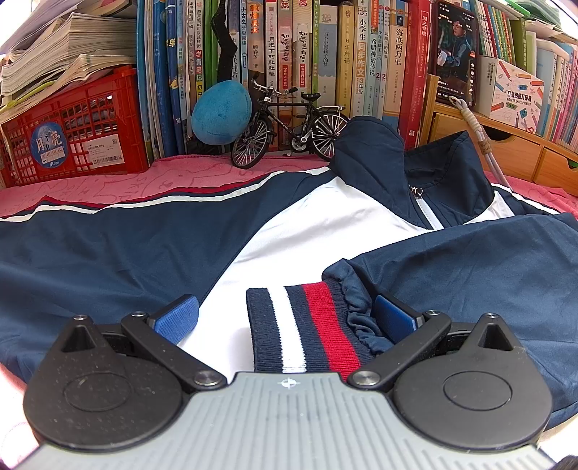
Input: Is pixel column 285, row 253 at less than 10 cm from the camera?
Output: No.
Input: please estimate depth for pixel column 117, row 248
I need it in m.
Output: Roughly 0.17 m.
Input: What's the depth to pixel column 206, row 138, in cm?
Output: Roughly 27 cm.
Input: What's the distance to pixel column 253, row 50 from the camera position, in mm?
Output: Roughly 267 mm.
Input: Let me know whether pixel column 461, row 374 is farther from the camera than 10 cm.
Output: No.
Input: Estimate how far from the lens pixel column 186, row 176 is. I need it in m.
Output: Roughly 0.28 m.
